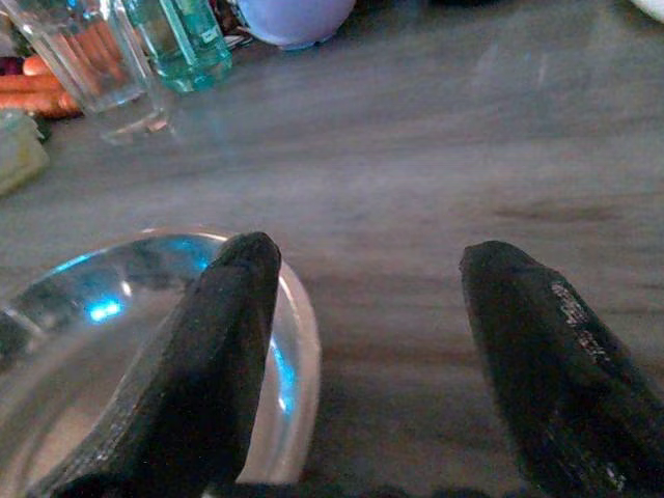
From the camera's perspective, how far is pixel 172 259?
180mm

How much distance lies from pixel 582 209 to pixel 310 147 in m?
0.145

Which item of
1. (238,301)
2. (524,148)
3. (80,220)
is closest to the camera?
(238,301)

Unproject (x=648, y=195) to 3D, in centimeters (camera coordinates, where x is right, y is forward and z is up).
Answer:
(11.5, 15.2, 1.8)

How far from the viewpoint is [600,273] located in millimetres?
132

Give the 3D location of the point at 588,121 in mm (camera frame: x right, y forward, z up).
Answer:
(120, 195, 57)

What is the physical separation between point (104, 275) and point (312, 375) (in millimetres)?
112

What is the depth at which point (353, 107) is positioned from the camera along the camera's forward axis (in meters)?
0.272

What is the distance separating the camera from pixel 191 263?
179mm

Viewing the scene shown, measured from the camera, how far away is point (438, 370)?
12.1 cm

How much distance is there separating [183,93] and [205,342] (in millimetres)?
371

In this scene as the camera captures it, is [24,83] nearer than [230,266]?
No

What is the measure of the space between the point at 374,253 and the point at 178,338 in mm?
111

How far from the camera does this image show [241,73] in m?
0.383

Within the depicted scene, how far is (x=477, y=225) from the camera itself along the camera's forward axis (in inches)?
6.42

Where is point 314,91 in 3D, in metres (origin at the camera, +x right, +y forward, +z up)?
(-0.011, 0.309, 0.112)

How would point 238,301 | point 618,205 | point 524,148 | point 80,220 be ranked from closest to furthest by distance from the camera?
point 238,301, point 618,205, point 524,148, point 80,220

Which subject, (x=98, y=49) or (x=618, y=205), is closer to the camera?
(x=618, y=205)

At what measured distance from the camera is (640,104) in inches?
7.64

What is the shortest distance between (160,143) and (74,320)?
171 mm

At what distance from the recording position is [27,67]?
441mm

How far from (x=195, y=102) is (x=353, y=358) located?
30.0cm

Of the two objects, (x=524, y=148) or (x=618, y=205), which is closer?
(x=618, y=205)
